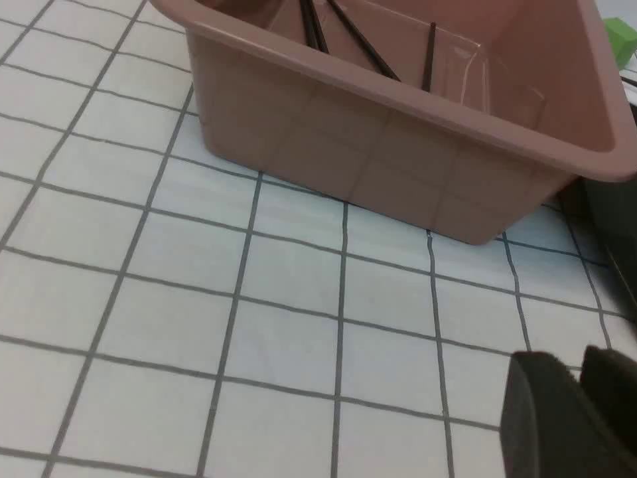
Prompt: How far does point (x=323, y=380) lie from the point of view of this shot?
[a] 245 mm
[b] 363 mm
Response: [a]

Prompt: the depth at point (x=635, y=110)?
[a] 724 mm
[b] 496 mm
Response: [b]

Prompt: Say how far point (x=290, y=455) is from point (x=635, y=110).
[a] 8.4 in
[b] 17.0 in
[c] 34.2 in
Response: [b]

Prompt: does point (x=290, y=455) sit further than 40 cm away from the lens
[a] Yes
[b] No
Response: [b]

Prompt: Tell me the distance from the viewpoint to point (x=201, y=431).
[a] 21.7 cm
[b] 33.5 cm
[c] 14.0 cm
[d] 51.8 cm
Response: [a]

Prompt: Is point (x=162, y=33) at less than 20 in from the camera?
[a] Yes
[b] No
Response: [a]

